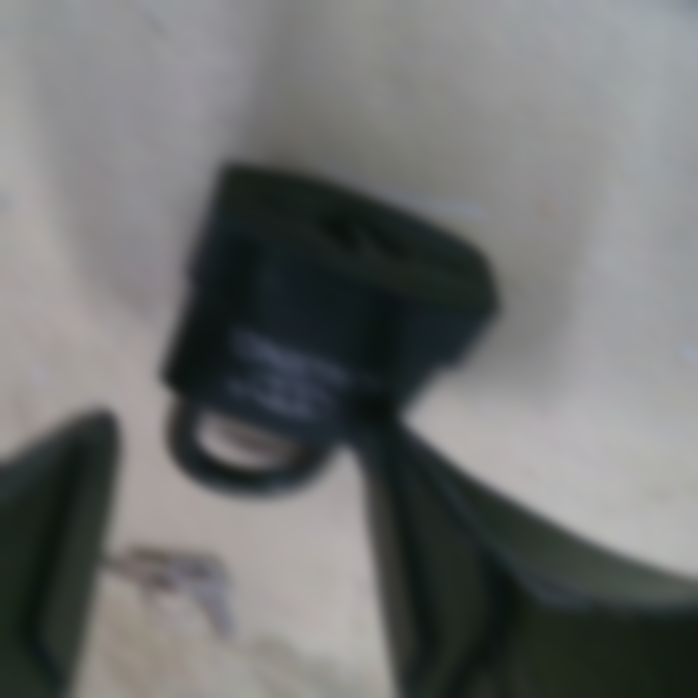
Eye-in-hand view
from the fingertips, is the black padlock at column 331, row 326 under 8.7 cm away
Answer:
Yes
